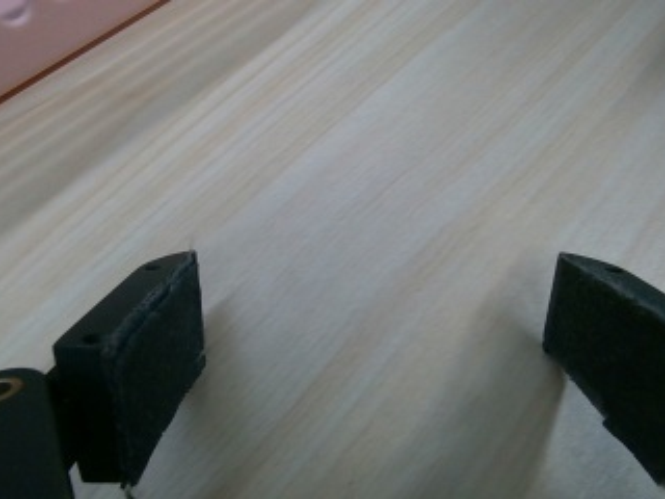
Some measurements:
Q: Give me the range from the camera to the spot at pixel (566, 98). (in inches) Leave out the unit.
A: 5.4
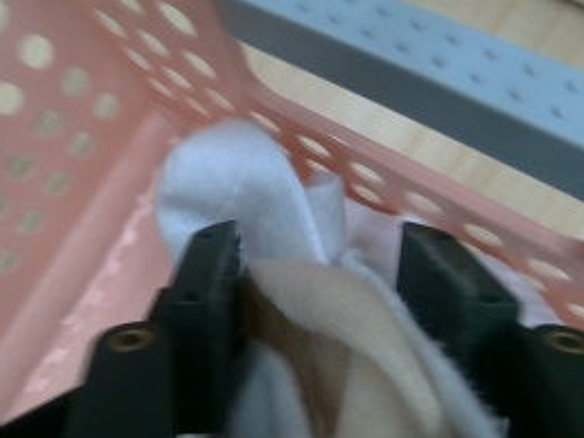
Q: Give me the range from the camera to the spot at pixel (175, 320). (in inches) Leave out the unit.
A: 2.8
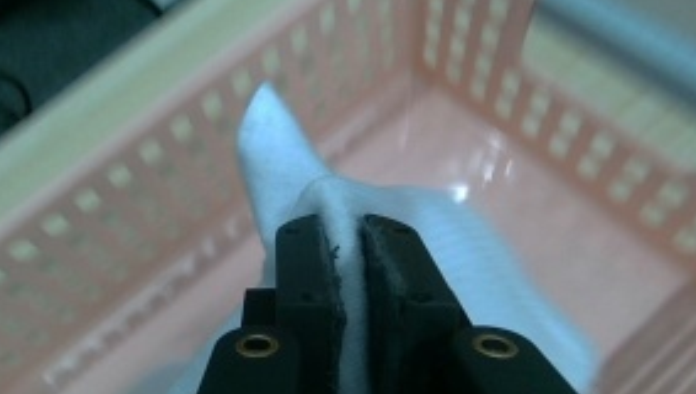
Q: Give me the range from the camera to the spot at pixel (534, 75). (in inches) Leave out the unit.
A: 8.8
